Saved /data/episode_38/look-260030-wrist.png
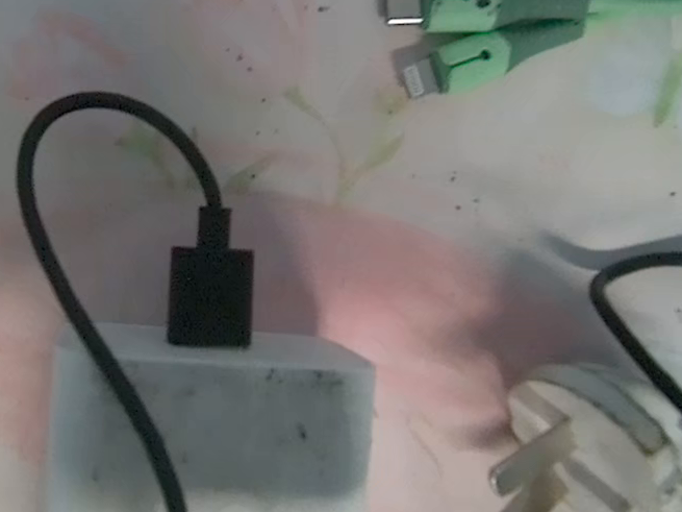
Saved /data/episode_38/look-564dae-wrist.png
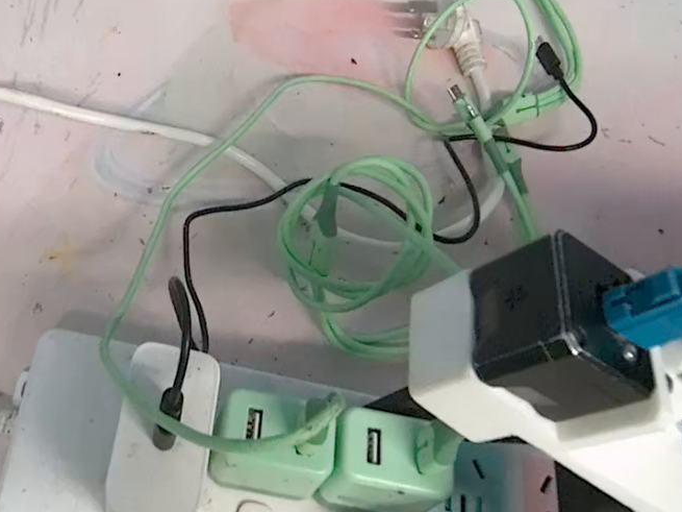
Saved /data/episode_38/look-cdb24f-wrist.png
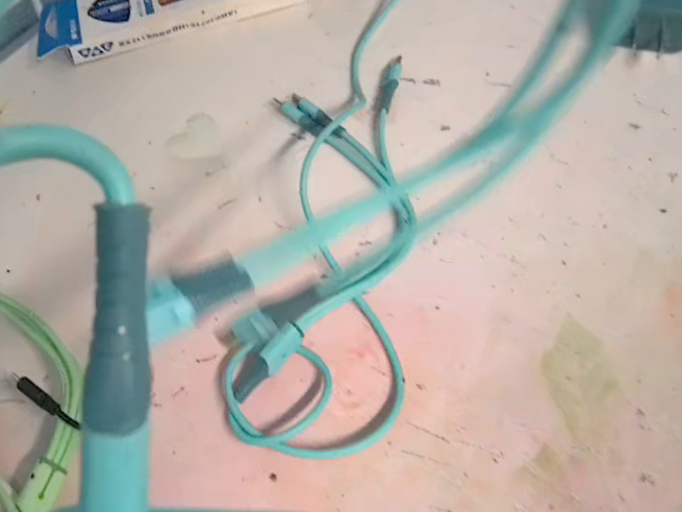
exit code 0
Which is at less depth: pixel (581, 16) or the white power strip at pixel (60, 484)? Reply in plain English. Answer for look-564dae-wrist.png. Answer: The closer one is the white power strip at pixel (60, 484).
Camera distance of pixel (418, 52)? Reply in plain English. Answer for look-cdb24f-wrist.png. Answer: 0.427 m.
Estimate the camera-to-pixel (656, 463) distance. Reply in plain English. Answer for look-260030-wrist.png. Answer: Somewhere near 0.138 m.
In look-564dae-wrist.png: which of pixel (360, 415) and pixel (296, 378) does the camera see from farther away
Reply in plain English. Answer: Pixel (296, 378), I'd say.
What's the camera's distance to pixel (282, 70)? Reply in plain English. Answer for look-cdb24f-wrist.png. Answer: Looks like 0.420 m.
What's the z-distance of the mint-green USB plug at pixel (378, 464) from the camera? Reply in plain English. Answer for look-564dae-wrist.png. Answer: The depth is 0.258 m.
